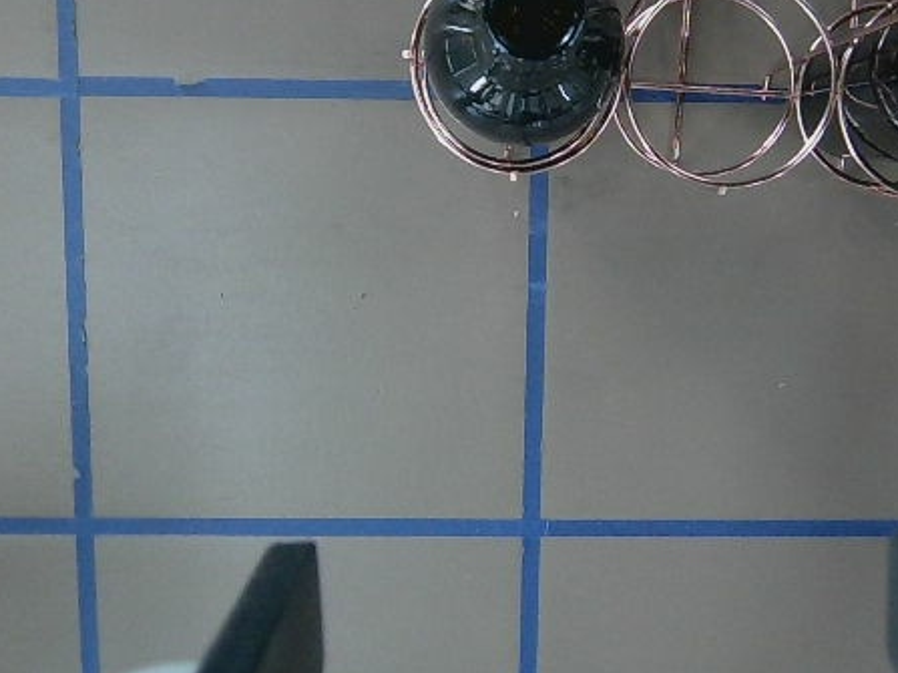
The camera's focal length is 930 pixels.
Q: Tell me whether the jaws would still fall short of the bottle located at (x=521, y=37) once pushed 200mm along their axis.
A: No
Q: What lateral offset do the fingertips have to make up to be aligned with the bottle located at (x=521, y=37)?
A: It comes to 14mm to the left.
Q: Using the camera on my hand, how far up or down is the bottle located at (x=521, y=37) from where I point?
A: A correction of 96mm up.
